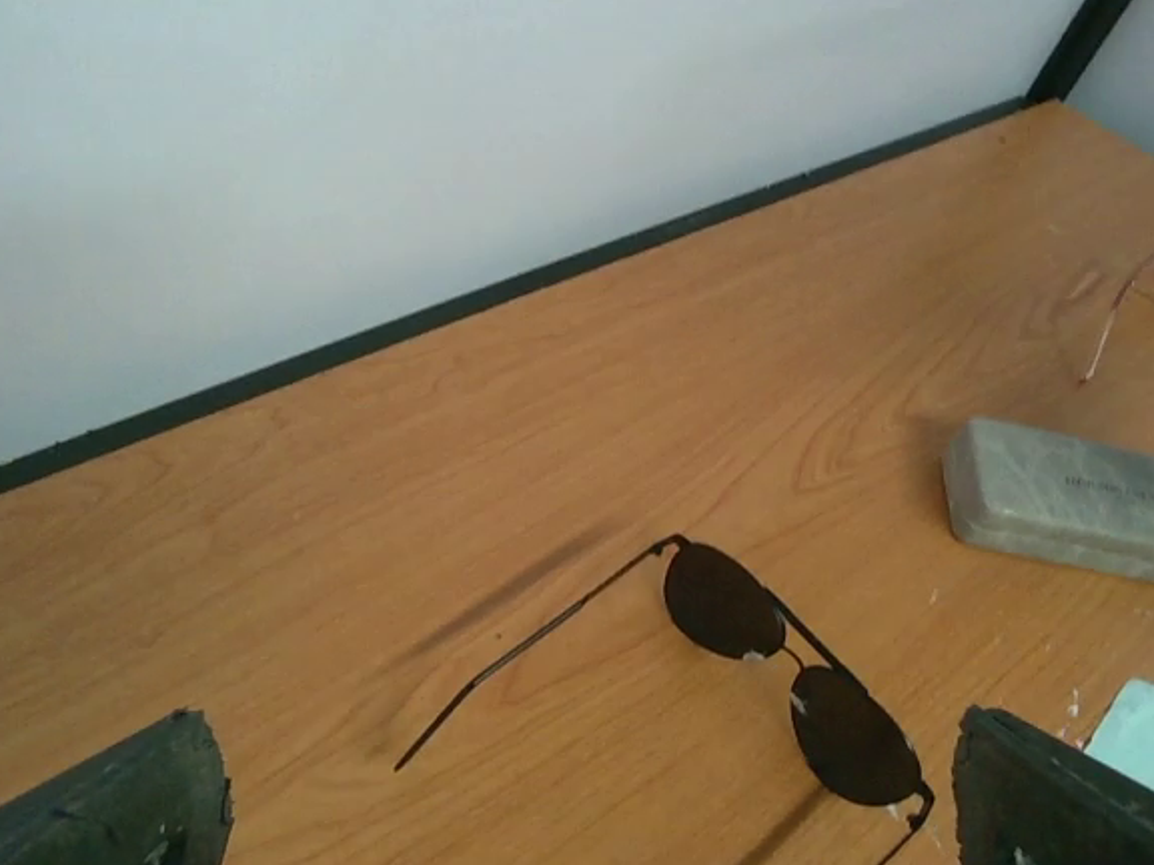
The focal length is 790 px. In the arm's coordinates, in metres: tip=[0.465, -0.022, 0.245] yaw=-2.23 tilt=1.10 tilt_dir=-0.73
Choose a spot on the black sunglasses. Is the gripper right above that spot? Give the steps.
Black sunglasses: at (722, 601)
Where the gripper would land: below the image
Gap right in the image ≈ 0.087 m
Gap up in the image ≈ 0.137 m
Image right, in the arm's axes = (cos(yaw), sin(yaw)) = (cos(-2.23), sin(-2.23)) = (-0.612, -0.790)
Image up, in the arm's axes = (-sin(yaw), cos(yaw)) = (0.790, -0.612)
Move = gap right * image right + gap up * image up = 0.087 * (-0.612, -0.790) + 0.137 * (0.790, -0.612) = (0.055, -0.153) m
Goal = tip + move = (0.465, -0.022) + (0.055, -0.153) = (0.520, -0.175) m
Length of the move = sqrt(0.055^2 + (-0.153)^2) = 0.163 m
Lined up (within 0.02 m)? 0.163 >= 0.02, so no
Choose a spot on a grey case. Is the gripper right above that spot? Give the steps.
Grey case: at (1082, 505)
Where the gripper would land: below the image
Gap right in the image ≈ 0.289 m
Gap up in the image ≈ 0.207 m
Image right, in the arm's axes = (cos(yaw), sin(yaw)) = (cos(-2.23), sin(-2.23)) = (-0.612, -0.790)
Image up, in the arm's axes = (-sin(yaw), cos(yaw)) = (0.790, -0.612)
Move = gap right * image right + gap up * image up = 0.289 * (-0.612, -0.790) + 0.207 * (0.790, -0.612) = (-0.013, -0.355) m
Goal = tip + move = (0.465, -0.022) + (-0.013, -0.355) = (0.452, -0.377) m
Length of the move = sqrt((-0.013)^2 + (-0.355)^2) = 0.355 m
Lined up (within 0.02 m)? 0.355 >= 0.02, so no
